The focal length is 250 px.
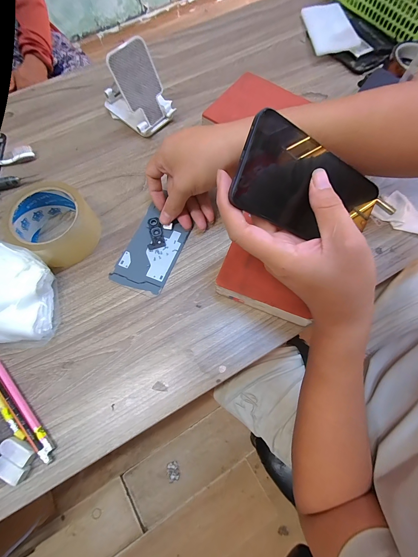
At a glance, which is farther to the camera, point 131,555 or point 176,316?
point 131,555

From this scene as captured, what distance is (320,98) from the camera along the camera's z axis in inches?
16.88

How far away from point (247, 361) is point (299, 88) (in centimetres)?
46.1

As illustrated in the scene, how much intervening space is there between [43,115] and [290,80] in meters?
0.430

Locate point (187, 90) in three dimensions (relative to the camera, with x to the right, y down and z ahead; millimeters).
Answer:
(-38, -329, 444)

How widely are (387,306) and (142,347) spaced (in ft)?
1.455

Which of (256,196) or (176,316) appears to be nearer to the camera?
(176,316)

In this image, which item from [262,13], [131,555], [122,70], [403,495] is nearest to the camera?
[403,495]

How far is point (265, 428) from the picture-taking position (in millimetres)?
411

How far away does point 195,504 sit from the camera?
0.820m

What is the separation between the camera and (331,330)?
9.00 inches

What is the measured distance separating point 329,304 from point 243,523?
0.993 m

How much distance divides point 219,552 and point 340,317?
3.403 ft

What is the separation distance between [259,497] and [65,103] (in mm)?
1181

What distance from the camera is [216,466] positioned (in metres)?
0.853

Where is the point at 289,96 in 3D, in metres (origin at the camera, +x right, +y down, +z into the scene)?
(0.120, -0.269, 0.373)

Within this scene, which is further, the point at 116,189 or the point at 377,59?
the point at 377,59

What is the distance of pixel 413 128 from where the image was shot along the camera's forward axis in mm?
232

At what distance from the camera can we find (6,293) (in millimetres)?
288

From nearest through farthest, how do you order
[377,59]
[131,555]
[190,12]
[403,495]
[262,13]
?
[403,495] < [377,59] < [262,13] < [131,555] < [190,12]

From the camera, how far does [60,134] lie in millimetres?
417

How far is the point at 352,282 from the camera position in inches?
7.92

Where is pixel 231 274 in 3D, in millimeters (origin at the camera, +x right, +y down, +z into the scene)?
(25, -4, 273)
